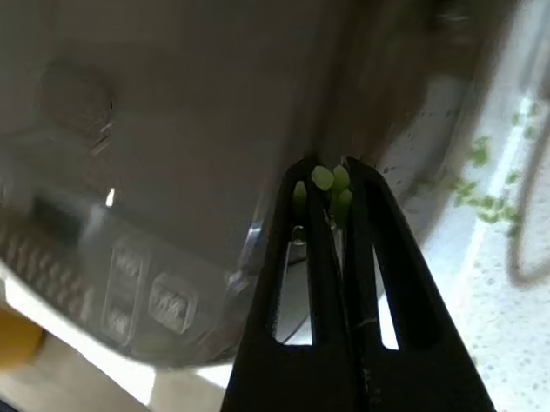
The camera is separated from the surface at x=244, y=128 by 0.203 meters.
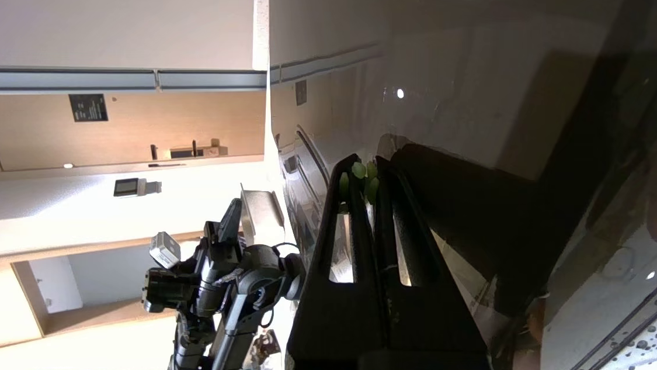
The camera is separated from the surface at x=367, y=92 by 0.169 meters.
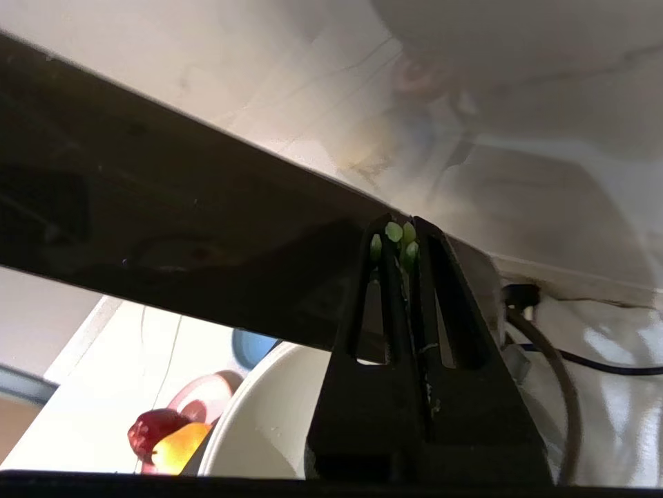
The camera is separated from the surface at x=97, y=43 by 0.491 meters.
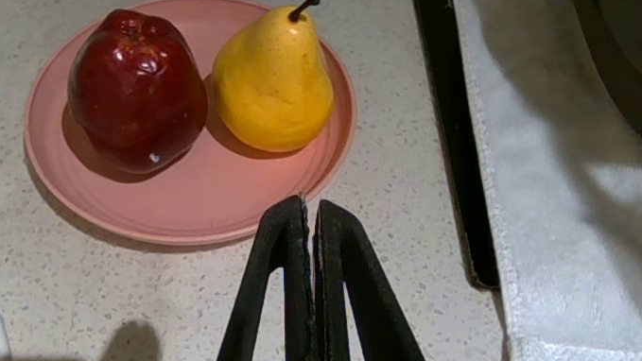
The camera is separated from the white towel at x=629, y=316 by 0.325 meters.
